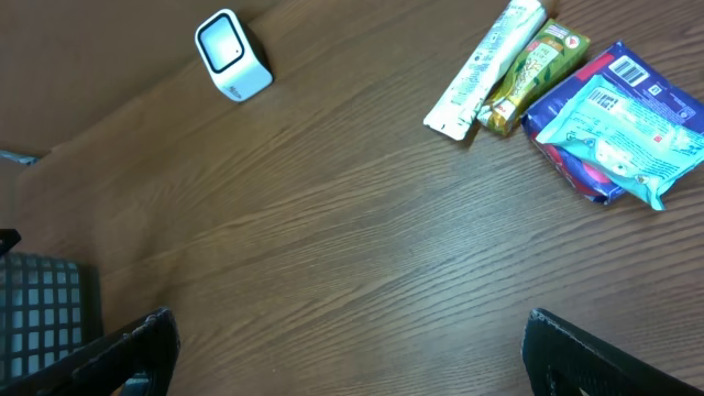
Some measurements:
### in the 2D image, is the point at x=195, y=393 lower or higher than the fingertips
lower

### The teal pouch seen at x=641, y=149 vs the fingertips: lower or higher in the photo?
higher

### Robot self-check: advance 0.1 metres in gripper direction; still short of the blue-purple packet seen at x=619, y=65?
yes

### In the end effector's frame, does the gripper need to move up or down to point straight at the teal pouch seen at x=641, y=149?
down

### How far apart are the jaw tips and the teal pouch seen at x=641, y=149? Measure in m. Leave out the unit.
0.363

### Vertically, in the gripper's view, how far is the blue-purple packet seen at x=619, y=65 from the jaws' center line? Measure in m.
0.043 up

